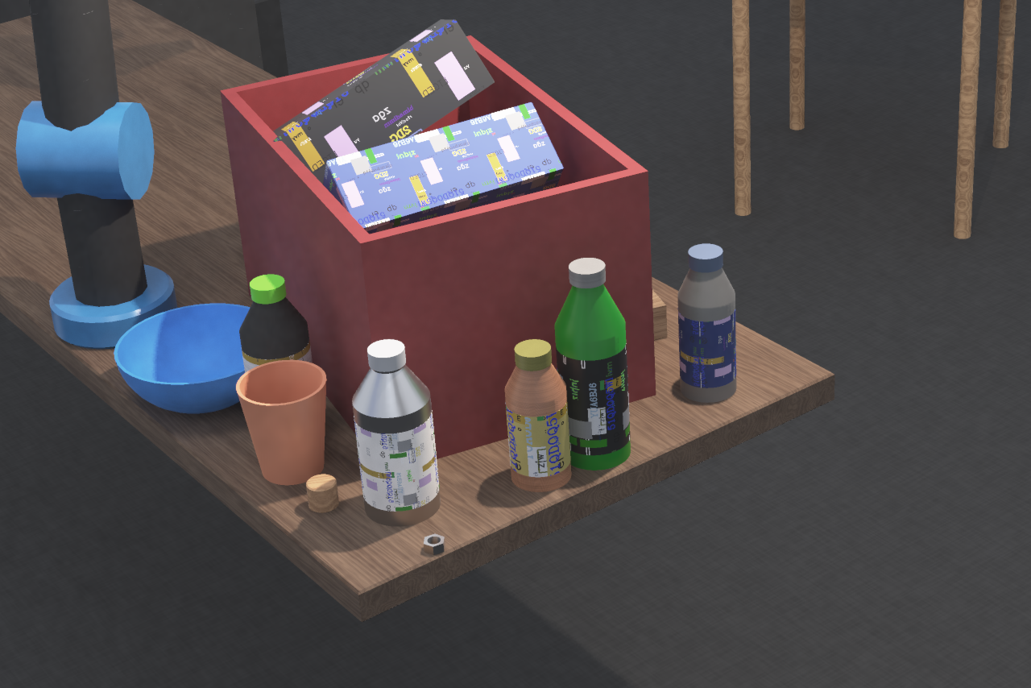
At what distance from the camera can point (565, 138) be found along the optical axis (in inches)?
73.73

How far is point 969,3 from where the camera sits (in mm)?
3280

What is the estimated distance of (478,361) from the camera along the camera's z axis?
1.76 meters

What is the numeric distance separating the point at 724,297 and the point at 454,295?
243 millimetres

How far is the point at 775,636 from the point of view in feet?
8.43

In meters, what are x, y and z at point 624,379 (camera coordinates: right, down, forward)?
(0.091, 0.029, 1.735)

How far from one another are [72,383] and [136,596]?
609 millimetres

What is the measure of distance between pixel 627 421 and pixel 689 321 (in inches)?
4.53

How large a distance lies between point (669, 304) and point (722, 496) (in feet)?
2.91

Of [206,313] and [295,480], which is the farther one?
[206,313]

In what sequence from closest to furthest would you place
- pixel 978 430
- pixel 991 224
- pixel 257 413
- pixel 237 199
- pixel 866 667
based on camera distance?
pixel 257 413 → pixel 237 199 → pixel 866 667 → pixel 978 430 → pixel 991 224

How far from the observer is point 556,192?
1729 millimetres

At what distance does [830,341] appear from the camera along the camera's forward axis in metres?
3.20

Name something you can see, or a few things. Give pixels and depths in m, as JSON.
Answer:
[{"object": "cup", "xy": [286, 418], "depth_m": 1.726}]

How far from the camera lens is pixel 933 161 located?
3753 millimetres

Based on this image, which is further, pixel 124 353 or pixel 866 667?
pixel 866 667

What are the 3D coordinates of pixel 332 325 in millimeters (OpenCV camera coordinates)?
(-160, -17, 1814)

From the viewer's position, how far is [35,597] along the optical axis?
9.003 ft
